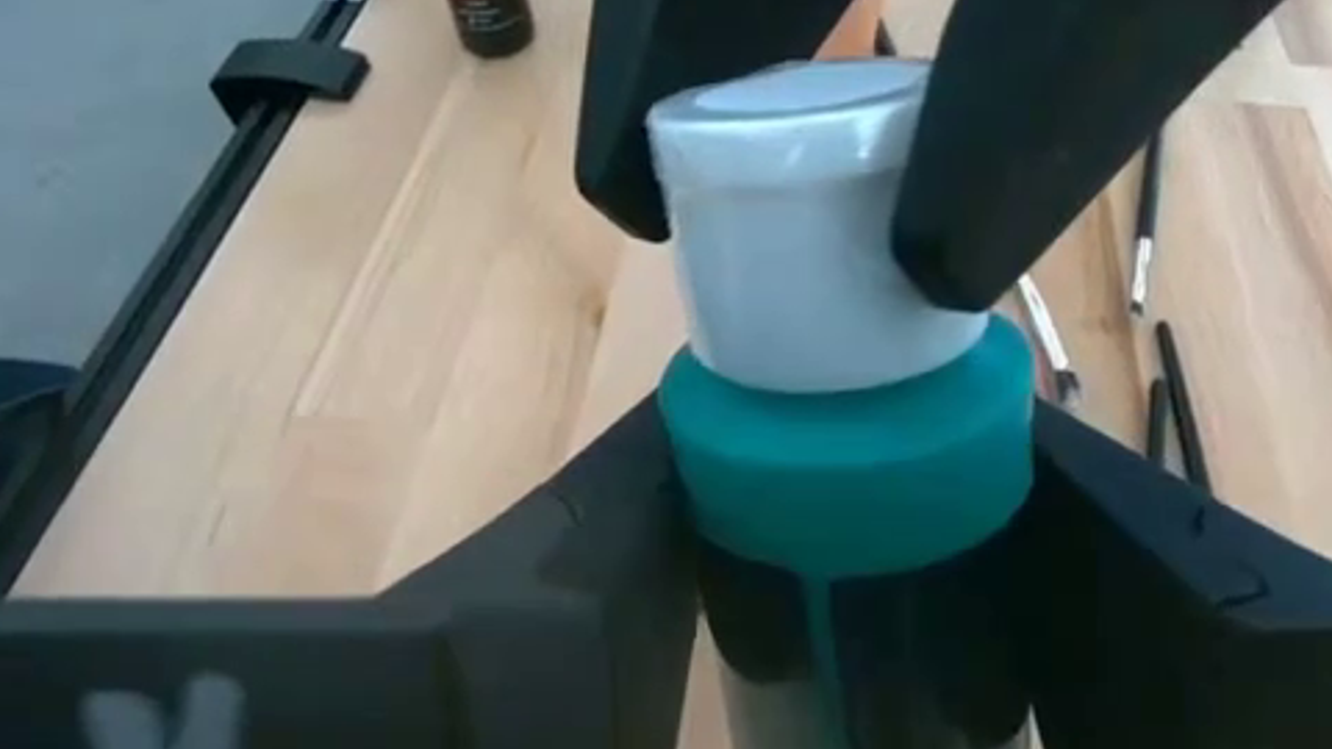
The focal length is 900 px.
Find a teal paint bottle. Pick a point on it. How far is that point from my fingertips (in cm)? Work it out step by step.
Where the fingertips would meet: at (865, 452), depth ≈ 10.9 cm
Teal paint bottle: at (844, 400), depth ≈ 7.6 cm
Forward = object depth − fingertip depth = 7.6 − 10.9 = -3.3 cm
Right of the fingertips ≈ -0.5 cm
Down from the fingertips ≈ -1.0 cm
Distance = √(forward² + right² + down²) = √((-3.3)² + (-0.5)² + (-1.0)²) = 3.5 cm
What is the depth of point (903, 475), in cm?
7.2
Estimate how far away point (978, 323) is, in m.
0.080
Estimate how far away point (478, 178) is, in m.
0.352
